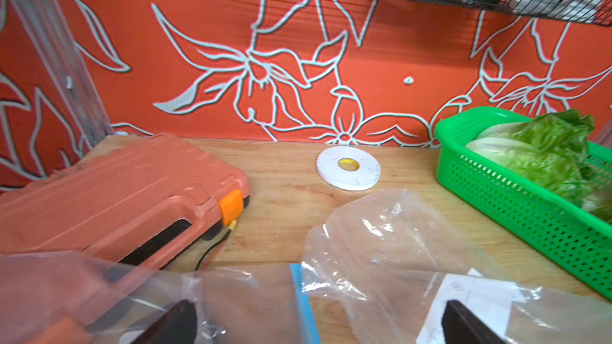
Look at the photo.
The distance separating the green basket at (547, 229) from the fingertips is 15 inches.
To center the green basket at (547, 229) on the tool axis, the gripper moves 12 inches right and 5 inches down.
